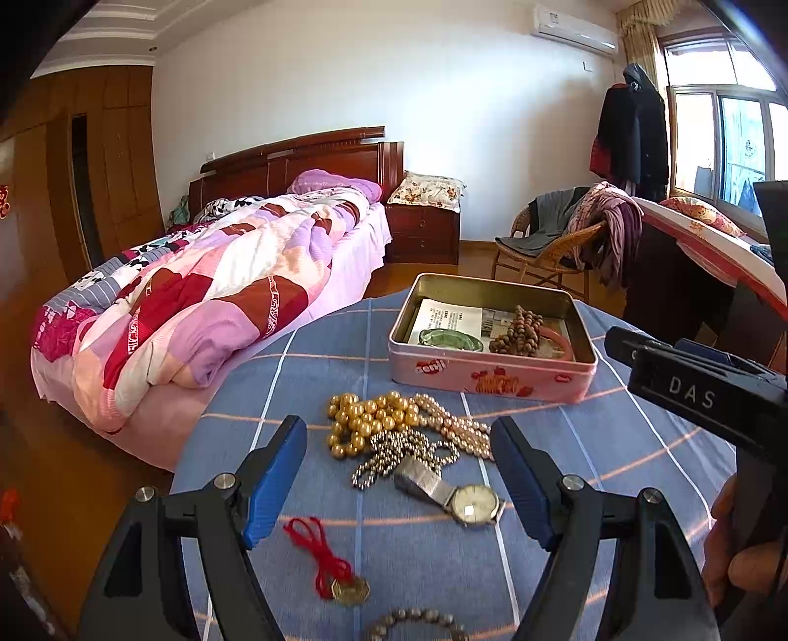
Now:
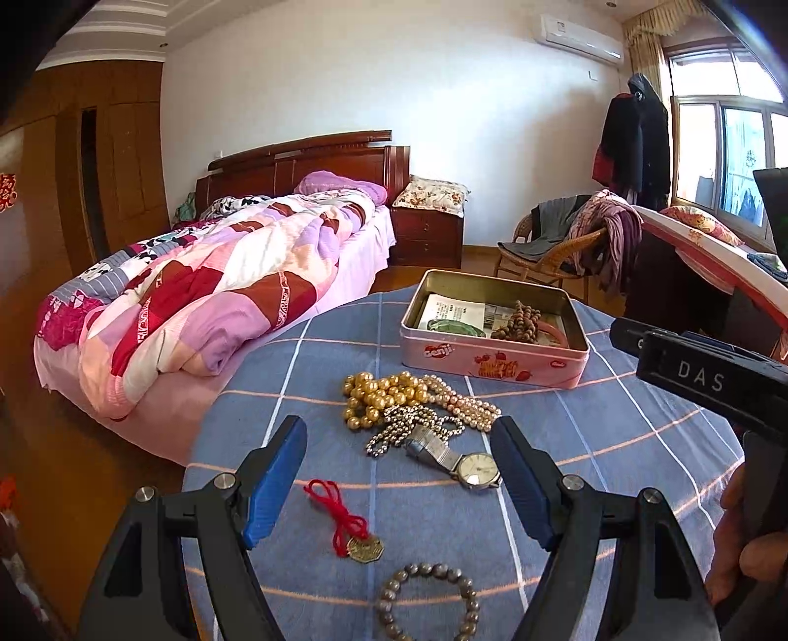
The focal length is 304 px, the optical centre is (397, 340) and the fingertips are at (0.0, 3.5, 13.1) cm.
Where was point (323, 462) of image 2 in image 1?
[307, 493]
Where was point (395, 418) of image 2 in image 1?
[383, 447]
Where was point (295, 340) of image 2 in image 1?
[278, 356]
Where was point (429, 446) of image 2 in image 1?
[419, 479]
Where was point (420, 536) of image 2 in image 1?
[409, 578]
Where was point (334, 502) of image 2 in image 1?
[316, 541]
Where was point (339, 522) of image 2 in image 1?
[322, 563]
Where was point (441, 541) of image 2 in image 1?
[431, 583]
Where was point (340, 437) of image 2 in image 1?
[325, 465]
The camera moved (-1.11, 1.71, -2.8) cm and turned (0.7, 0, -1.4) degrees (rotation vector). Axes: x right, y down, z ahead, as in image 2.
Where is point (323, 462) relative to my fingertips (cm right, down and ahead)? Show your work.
Same point in image 1: (307, 493)
Lens distortion: too large to triangulate
Depth ≈ 21.8 cm
Right of the camera ≈ -5.7 cm
Down from the camera ≈ 9.5 cm
Offset = (right, down, depth) − fingertips = (-5.7, 9.5, 21.8) − (0.0, 3.5, 13.1) = (-5.7, 6.0, 8.7) cm
Between the fingers? no
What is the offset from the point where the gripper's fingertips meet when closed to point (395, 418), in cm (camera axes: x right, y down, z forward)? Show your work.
Same point in image 1: (383, 447)
Lens distortion: small
With the camera's turn undone = (383, 447) rotated by (-0.7, 0, 1.4) degrees = (380, 451)
Shift in y = 451 − 418 = 33 px
Pixels from centre = 451 − 340 = 111 px
Depth = (focal length × move down − pixels from centre × move ahead) ÷ shift = (304 × 1.71 − 111 × (-2.8)) ÷ 33 = (519.84 − (-310.8)) ÷ 33 = 830.64 ÷ 33 = 25.2 cm
Right of the camera ≈ -0.1 cm
Down from the camera ≈ 6.7 cm
Offset = (right, down, depth) − fingertips = (-0.1, 6.7, 25.2) − (0.0, 3.5, 13.1) = (-0.1, 3.2, 12.1) cm
Between the fingers? no
